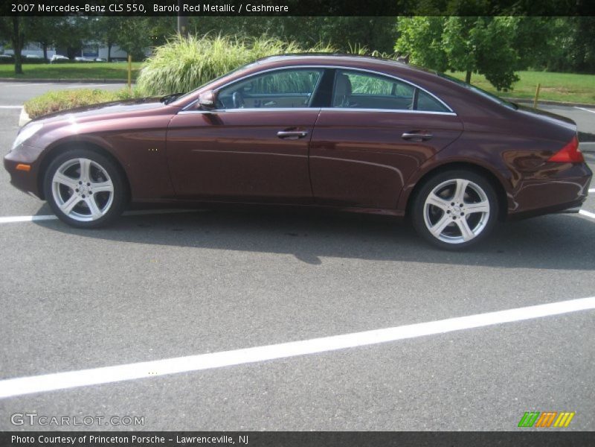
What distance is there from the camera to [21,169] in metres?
5.91

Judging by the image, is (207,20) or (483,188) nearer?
(483,188)

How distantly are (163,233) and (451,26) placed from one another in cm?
938

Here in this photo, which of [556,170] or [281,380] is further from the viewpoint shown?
[556,170]

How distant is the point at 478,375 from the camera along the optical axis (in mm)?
3631

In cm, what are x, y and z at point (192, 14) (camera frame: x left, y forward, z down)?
(458, 2936, -907)

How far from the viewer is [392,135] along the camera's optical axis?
5.64m

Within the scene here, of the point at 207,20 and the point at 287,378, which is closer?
the point at 287,378

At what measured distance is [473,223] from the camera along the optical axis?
5.80m

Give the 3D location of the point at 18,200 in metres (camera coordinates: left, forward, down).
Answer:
(2.81, 6.79, -0.24)

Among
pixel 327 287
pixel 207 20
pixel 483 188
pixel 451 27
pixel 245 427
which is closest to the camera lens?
pixel 245 427

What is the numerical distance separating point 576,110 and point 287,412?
20.7 meters

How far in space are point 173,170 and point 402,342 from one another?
2713mm

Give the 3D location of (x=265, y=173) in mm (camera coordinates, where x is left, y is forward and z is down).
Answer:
(274, 5719, -425)

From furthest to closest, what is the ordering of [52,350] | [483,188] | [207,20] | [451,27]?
[207,20] > [451,27] > [483,188] > [52,350]

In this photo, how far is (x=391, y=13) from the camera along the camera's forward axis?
30.6 m

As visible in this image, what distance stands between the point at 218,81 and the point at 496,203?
2601 mm

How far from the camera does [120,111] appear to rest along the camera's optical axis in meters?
6.02

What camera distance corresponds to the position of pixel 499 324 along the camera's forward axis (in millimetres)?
4297

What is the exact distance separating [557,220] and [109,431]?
5.26 metres

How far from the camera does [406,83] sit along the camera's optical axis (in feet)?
18.9

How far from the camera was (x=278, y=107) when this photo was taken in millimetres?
5809

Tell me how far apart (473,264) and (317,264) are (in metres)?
1.29
